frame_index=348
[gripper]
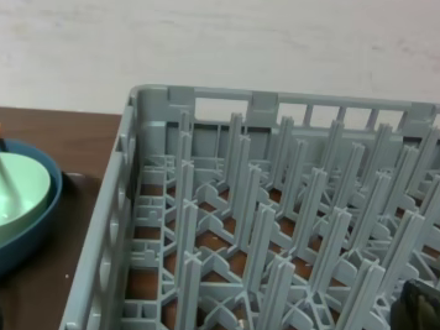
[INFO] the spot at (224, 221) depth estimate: 0.393 meters
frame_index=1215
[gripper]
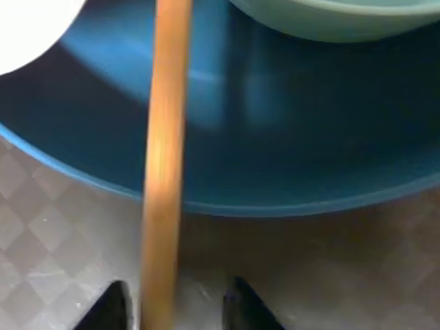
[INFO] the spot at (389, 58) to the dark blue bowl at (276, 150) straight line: 0.045 meters
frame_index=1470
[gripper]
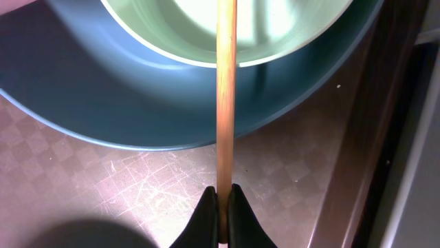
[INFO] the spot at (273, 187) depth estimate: 0.142 meters
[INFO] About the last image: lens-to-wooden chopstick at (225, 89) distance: 0.079 meters
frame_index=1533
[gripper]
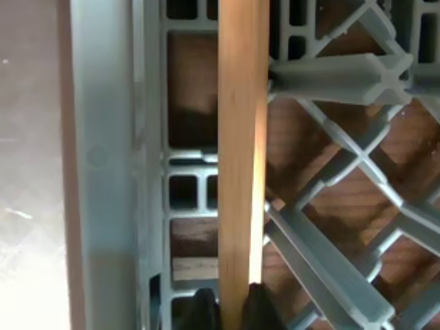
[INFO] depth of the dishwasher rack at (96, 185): 0.082 meters
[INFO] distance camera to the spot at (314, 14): 0.163 meters
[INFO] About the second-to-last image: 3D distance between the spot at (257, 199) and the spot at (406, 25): 0.133 meters
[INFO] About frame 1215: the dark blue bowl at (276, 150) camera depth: 0.131 meters
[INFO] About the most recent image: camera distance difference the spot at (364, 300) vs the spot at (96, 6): 0.028 meters
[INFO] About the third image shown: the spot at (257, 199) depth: 0.143 meters
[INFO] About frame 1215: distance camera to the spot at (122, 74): 0.141 meters
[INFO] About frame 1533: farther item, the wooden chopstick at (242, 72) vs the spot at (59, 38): The spot at (59, 38)
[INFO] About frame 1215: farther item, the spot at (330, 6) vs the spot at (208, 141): The spot at (208, 141)
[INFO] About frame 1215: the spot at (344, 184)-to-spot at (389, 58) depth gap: 0.037 meters
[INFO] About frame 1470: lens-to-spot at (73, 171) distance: 0.148 meters
